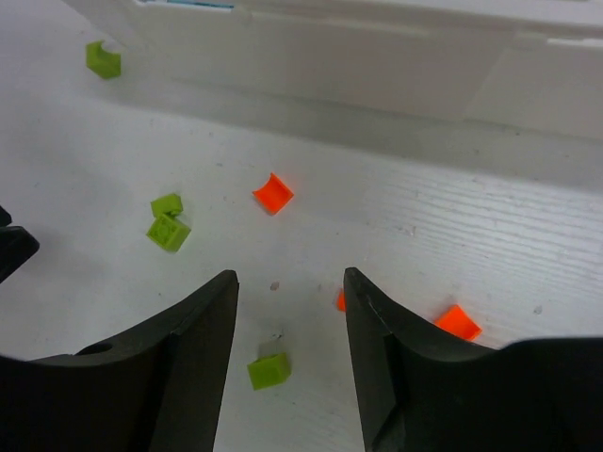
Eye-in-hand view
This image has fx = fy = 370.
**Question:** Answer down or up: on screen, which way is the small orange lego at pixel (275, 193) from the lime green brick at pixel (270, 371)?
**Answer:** Up

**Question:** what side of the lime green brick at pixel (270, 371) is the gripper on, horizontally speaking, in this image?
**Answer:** Right

